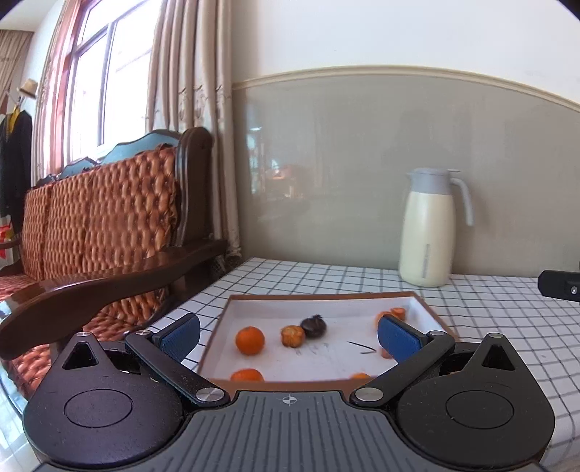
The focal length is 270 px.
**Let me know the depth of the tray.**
45.5 cm.

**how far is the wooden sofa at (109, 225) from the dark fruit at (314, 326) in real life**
75.4 cm.

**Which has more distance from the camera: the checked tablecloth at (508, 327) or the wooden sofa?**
The wooden sofa.

